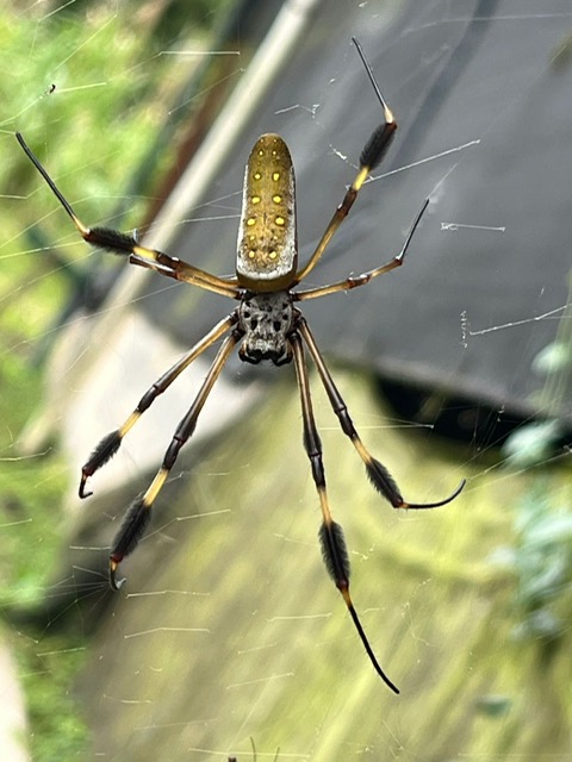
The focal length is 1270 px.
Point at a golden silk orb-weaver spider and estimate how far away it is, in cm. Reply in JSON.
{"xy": [260, 329], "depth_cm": 20.8}
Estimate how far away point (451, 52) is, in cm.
27.6
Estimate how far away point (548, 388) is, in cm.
25.0
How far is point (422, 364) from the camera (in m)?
0.269
